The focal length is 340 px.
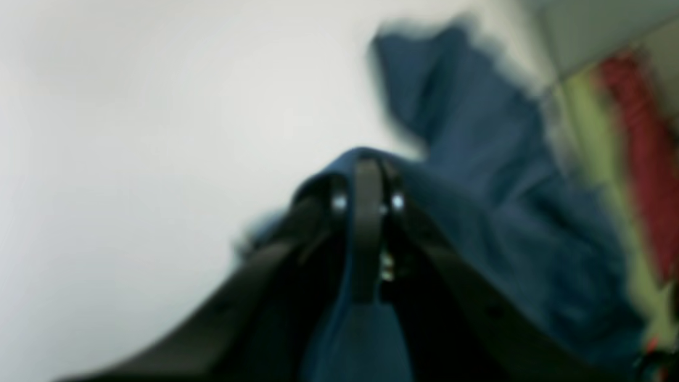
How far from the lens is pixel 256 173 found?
189mm

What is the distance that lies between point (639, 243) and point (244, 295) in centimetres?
77.0

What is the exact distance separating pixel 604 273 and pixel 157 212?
42.7 centimetres

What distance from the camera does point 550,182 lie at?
34.6cm

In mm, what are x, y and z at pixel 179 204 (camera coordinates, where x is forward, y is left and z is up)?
(161, 74, -7)

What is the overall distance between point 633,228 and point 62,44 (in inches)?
30.83

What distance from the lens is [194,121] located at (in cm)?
17.7

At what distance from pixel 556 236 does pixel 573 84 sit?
1.083ft

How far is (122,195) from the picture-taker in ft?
0.490

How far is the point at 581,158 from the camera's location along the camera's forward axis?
479mm

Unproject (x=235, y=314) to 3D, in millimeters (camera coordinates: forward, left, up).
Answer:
(61, 19, -22)

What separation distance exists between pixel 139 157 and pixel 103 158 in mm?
13

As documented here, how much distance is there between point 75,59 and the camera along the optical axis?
0.155 m

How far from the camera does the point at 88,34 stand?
0.531ft

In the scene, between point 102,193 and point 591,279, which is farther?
point 591,279

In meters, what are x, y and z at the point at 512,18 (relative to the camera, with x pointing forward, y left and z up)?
(0.469, -0.246, 0.245)

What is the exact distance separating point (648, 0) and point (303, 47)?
44.2cm

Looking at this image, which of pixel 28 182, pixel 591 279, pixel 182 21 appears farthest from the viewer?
pixel 591 279

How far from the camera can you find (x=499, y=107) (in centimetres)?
35.2

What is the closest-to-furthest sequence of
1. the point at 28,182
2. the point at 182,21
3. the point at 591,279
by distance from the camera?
1. the point at 28,182
2. the point at 182,21
3. the point at 591,279

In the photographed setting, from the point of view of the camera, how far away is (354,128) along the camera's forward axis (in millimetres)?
242

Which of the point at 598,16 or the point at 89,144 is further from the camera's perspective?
the point at 598,16

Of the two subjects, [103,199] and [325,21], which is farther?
[325,21]
